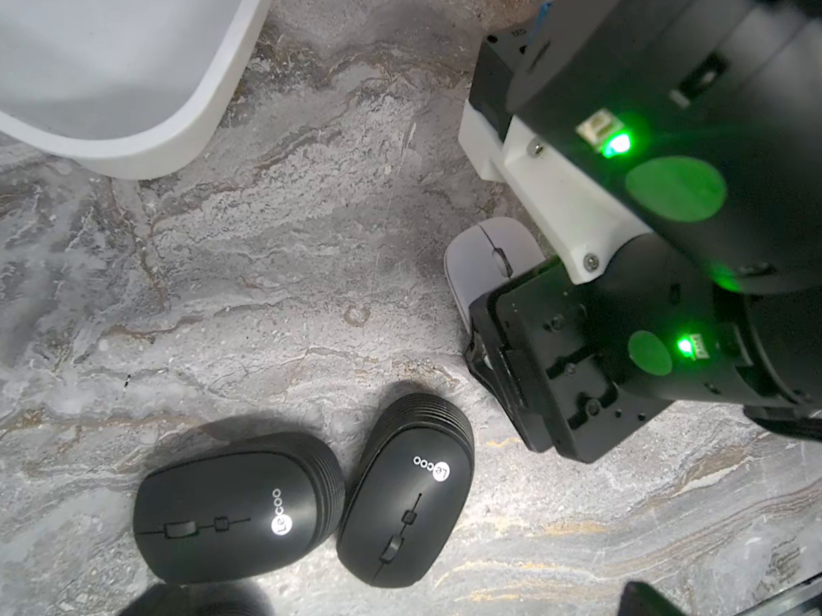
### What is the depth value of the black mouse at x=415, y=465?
around 0.229 metres

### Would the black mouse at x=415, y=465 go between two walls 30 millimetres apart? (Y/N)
N

